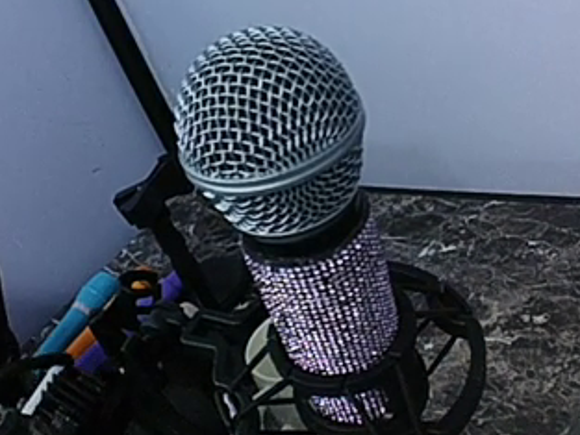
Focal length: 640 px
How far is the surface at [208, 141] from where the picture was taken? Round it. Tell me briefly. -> Estimated at 16 cm.
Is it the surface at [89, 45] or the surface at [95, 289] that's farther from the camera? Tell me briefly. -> Probably the surface at [89, 45].
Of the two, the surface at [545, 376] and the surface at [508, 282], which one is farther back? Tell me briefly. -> The surface at [508, 282] is more distant.
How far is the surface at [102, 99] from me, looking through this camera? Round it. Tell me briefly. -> Looks like 99 cm.
